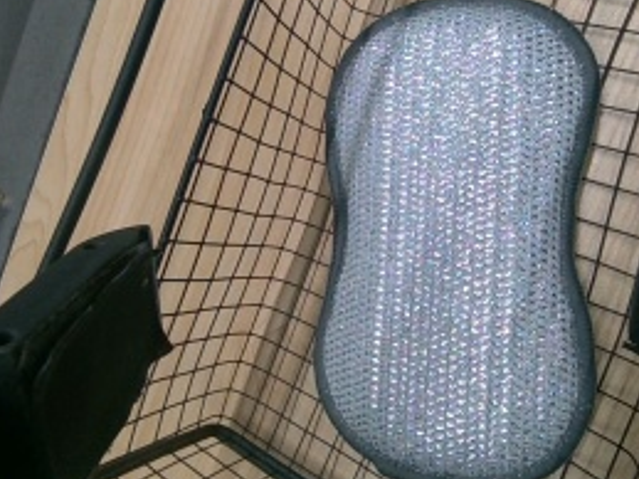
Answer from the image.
Q: Looking at this photo, is the point at 487,295 farther from the camera than the point at 329,206? True or false?
A: False.
Q: depth from camera for the point at 8,3
Report lengths in m.
A: Depth: 1.320 metres.
Q: Tell which is farther away: the point at 391,161 or the point at 270,319.
A: The point at 270,319, it's more distant.
Q: How much more distant than the point at 595,218 is the point at 304,171 in m?
A: Close to 0.052 metres.
Q: Estimate, in the real 3D scene, the distance from the point at 270,319 to the point at 391,161. Report lengths in m.
A: I get 0.089 metres.
Q: Measure how far the point at 304,171 and the point at 329,206 are from each other. Report lengths in m.
A: roughly 0.020 metres
